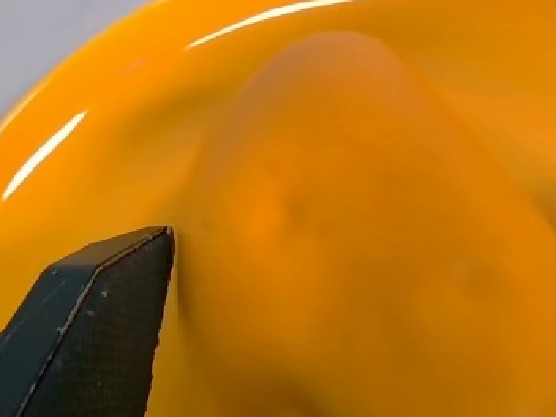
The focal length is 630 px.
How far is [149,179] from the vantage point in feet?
0.476

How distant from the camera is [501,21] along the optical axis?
0.138 meters

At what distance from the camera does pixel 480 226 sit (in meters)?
0.078

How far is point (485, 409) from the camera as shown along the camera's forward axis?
0.223 ft

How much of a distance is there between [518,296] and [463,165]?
21 mm

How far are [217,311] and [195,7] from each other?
3.47 inches

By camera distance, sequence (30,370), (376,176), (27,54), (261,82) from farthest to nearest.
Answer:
(27,54) → (261,82) → (376,176) → (30,370)

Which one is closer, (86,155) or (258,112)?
(258,112)

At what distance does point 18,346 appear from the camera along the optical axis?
68mm

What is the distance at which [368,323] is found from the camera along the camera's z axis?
75 millimetres

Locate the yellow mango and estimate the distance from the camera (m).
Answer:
[394,334], 0.074 m

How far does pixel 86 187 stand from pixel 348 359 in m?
0.091

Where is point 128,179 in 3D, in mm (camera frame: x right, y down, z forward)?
(-34, -7, 146)

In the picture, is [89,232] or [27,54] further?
[27,54]

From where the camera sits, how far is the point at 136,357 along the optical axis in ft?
0.285

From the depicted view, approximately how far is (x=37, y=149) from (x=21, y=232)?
0.019 meters

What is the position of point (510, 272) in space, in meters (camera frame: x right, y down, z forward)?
(0.028, 0.008, 0.075)

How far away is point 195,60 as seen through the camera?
0.150m
